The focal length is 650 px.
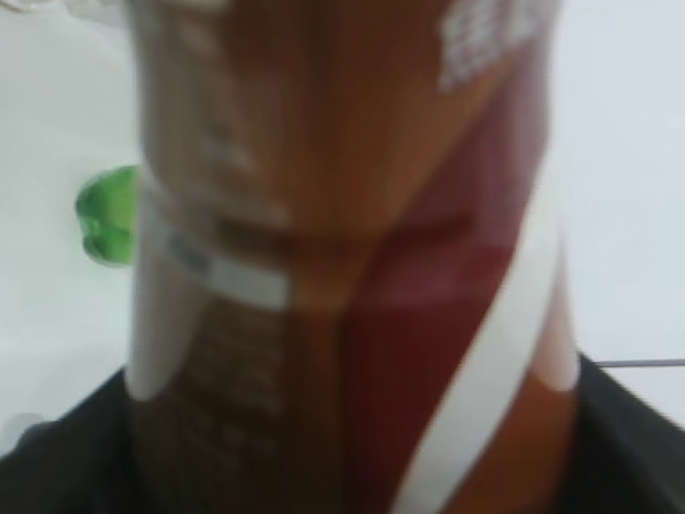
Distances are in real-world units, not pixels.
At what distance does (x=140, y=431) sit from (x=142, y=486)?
0.010 m

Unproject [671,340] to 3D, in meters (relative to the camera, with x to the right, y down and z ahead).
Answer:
(0.300, 0.076, 0.588)

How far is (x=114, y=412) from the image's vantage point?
9.0 cm

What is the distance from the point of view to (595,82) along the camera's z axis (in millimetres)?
539

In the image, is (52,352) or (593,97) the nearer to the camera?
(52,352)

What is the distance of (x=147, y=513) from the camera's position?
9.1 cm

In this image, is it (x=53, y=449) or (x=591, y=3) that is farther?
(x=591, y=3)

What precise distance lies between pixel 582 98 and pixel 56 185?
1.359 feet

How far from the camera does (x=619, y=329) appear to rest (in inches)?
23.41

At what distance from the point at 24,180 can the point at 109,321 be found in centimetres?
10.2

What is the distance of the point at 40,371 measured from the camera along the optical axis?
370 mm

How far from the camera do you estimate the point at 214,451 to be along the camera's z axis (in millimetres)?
72

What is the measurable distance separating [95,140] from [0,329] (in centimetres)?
13.9

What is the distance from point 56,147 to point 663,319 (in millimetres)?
513

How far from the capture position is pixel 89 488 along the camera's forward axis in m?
0.076

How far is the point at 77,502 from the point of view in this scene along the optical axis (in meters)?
0.073

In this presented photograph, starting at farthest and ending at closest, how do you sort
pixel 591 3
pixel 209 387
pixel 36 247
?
pixel 591 3 > pixel 36 247 > pixel 209 387

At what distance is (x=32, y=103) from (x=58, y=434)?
0.348 meters

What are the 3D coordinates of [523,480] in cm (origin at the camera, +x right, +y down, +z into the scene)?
(2.2, 2.7, 7.9)

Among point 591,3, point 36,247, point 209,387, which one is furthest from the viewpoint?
point 591,3

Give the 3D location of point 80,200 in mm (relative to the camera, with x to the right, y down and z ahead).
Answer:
(-162, -35, 408)

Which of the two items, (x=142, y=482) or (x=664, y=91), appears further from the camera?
(x=664, y=91)

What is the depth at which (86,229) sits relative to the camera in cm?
40.9
